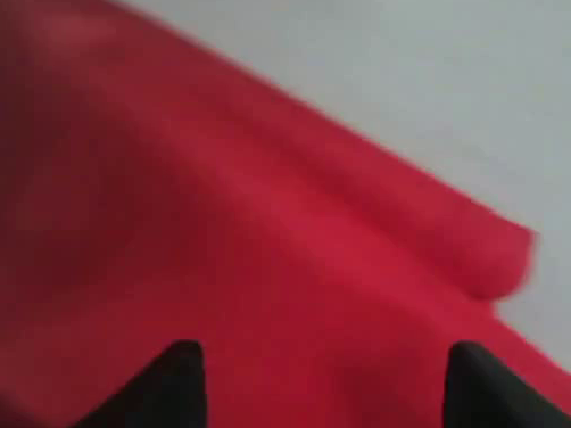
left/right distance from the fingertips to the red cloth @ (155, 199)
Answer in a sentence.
Lining my fingers up with the red cloth takes a sideways move of 2.6 inches to the left.
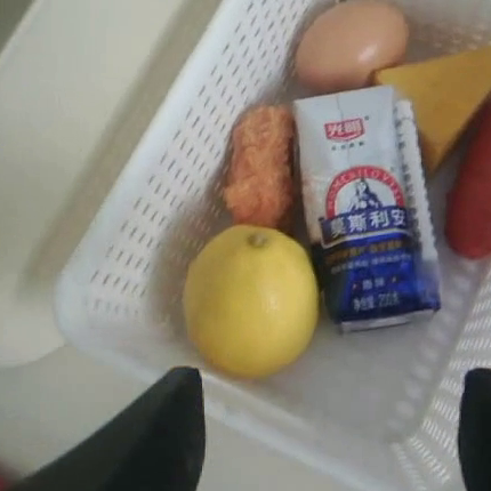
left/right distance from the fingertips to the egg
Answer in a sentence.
Lining my fingers up with the egg takes a sideways move of 0.5 inches to the right.
